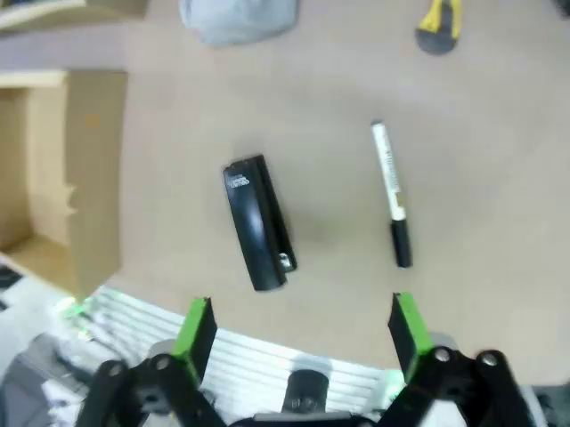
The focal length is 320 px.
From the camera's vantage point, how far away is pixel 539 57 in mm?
204

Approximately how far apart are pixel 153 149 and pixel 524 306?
0.449 metres

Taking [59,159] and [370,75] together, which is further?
[59,159]

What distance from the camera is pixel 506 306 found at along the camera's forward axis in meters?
0.294

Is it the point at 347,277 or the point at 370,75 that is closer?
the point at 370,75

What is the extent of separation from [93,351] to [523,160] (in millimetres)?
922

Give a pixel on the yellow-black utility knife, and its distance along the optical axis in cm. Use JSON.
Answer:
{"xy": [438, 20], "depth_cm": 21.0}

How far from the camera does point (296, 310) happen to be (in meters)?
0.341

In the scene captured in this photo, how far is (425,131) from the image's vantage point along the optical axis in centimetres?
25.4

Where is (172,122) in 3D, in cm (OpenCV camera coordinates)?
(-11.2, -9.6, 29.5)

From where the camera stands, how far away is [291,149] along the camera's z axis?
0.928 feet

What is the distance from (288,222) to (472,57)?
0.233 meters

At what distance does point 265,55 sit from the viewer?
0.259m

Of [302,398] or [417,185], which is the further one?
[302,398]

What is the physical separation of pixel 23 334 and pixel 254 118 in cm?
57.8

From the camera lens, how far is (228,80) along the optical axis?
0.892 ft

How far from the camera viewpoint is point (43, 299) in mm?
496

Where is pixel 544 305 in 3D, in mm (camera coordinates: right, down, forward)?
(311, 103, 285)
